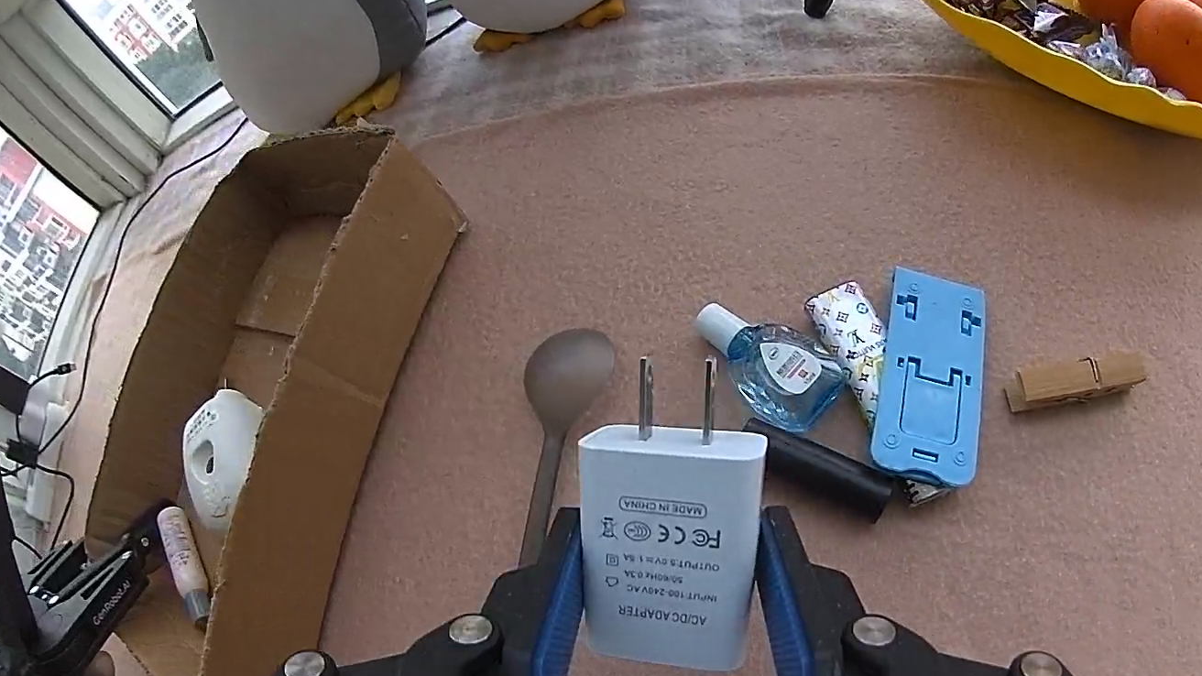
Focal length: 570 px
> Facing the lens head-on, would the wooden clothespin be off to your right or left?
Left.
> Should a gripper that must stay clear of the wooden clothespin avoid moving left from the small blue bottle at (782, 376), as seen by the camera?
No.
> Someone directly behind the camera, looking where it looks, wants to face the small blue bottle at (782, 376). Should they turn left or right?
Right.
